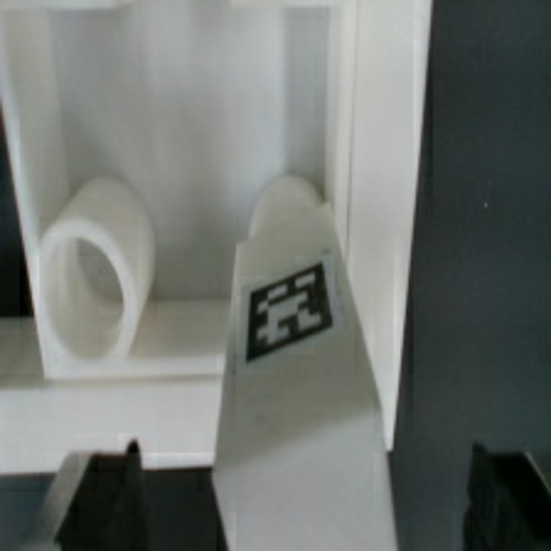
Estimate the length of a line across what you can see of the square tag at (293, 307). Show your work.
Real size ≈ 2.0 cm
Edges: (249, 326), (328, 293)
Size in pixels = sqrt((328 - 249)^2 + (326 - 293)^2) = 86 px
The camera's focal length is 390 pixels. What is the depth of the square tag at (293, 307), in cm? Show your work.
Depth = focal length * real size / size in pixels = 390 * 2.0 / 86 = 9.1 cm
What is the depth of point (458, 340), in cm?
16.9
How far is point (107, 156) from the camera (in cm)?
14.3
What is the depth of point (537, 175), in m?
0.15
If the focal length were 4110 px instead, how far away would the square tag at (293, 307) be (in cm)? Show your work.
Depth = focal length * real size / size in pixels = 4110 * 2.0 / 86 = 95.6 cm
